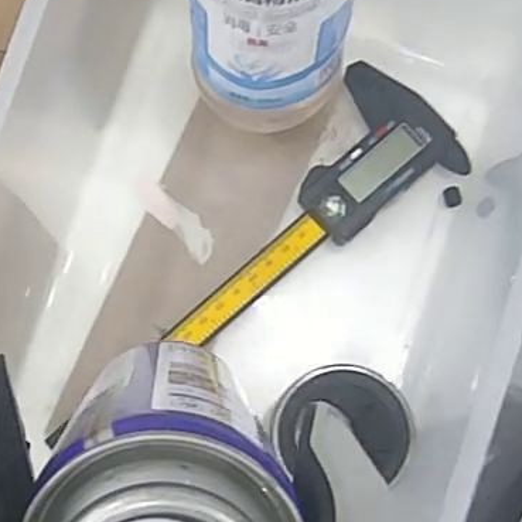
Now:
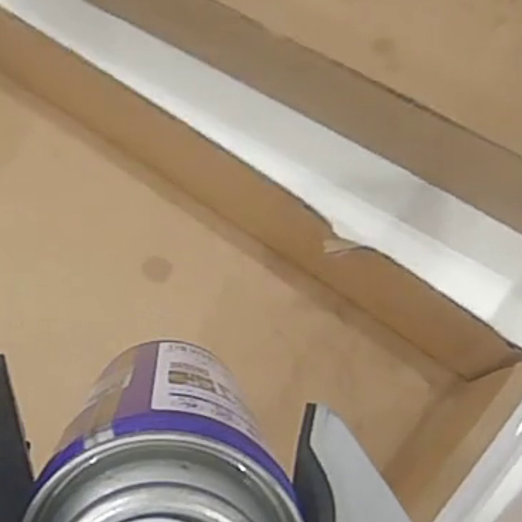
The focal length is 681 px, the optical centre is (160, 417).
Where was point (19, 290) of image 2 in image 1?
out of view
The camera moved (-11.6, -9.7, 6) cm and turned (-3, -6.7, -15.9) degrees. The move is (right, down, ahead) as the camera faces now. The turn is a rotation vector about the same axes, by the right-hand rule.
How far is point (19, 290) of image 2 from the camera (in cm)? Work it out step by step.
Match in image 1: out of view, so can't triangulate
Estimated depth ≈ 31.1 cm
